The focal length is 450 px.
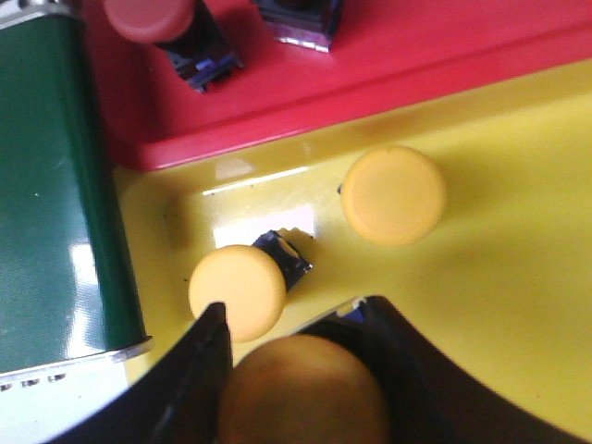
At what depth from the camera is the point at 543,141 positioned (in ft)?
0.761

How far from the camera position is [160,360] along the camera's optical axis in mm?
86

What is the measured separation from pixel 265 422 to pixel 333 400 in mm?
13

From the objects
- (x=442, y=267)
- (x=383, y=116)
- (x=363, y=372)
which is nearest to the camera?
(x=363, y=372)

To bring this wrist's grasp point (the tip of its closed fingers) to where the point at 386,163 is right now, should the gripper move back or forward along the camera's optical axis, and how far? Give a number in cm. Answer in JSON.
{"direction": "forward", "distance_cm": 5.2}

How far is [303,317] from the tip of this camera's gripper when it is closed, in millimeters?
133

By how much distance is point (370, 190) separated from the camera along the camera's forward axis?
169 millimetres

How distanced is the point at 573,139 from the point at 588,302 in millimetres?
81

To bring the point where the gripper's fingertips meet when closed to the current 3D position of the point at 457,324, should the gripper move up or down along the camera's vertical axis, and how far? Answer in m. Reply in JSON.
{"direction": "down", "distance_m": 0.026}

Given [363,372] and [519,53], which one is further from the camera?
[519,53]

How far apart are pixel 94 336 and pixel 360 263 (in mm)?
132

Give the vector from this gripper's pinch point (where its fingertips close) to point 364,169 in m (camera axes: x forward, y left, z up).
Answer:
(0.054, -0.024, 0.047)

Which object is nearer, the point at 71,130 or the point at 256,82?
the point at 71,130

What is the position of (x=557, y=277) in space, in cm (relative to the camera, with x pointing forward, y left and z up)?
(22.9, -13.2, -3.3)

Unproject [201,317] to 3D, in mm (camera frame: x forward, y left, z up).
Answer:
(103, 21, -24)

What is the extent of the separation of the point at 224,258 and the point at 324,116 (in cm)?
8.6

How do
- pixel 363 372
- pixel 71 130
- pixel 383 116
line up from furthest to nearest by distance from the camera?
pixel 383 116 > pixel 71 130 > pixel 363 372

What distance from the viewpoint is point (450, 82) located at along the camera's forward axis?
0.684 ft

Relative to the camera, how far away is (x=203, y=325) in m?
0.099

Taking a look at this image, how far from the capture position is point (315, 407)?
87mm

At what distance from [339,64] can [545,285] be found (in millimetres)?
155

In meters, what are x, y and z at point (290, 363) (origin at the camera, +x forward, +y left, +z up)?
(0.093, 0.000, -0.031)

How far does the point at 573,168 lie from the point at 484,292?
0.076 m

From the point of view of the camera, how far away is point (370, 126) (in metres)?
0.224

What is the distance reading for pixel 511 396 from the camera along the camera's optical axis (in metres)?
0.232

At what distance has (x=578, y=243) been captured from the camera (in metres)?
0.228

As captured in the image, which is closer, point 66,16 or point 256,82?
point 66,16
